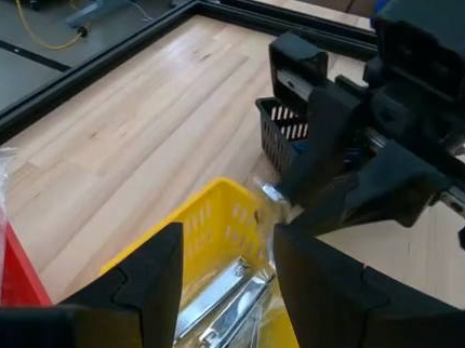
Projected onto the approach axis, the distance from the fingertips to the yellow plastic basket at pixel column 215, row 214 comes to 13 cm.
